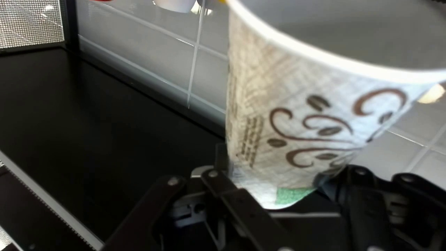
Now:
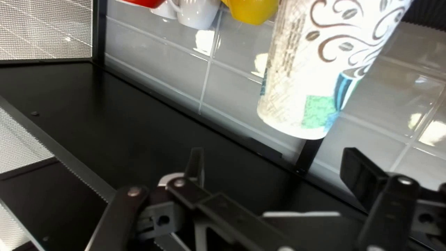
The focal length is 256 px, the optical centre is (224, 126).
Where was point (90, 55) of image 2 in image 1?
[61, 39]
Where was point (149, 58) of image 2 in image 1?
[129, 42]
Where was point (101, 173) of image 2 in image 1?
[71, 199]
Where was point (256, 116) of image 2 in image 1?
hidden
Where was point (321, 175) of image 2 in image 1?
hidden
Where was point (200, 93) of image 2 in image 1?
[188, 82]
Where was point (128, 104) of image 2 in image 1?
[106, 100]
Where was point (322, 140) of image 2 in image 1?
hidden
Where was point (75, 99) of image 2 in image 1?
[43, 100]
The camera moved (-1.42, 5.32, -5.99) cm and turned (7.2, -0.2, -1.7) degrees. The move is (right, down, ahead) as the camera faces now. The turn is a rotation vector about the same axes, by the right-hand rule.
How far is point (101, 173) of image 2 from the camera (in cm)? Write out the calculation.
Same point in image 1: (71, 199)
Lens distortion: small
With the camera's turn undone = (71, 199) rotated by (-7.2, 0.2, 1.7) degrees = (63, 230)
Parallax in y = 230 - 173 = 57 px
Pixels from centre = 230 - 126 = 104 px
Depth = (focal length * move down - pixels from centre * move ahead) / parallax = (256 * 5.32 - 104 * (-5.99)) / 57 = (1361.92 - (-622.96)) / 57 = 1984.88 / 57 = 34.8 cm
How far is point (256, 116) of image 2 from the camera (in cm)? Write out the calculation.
Same point in image 1: hidden, so can't triangulate
Estimated depth ~ 52.4 cm
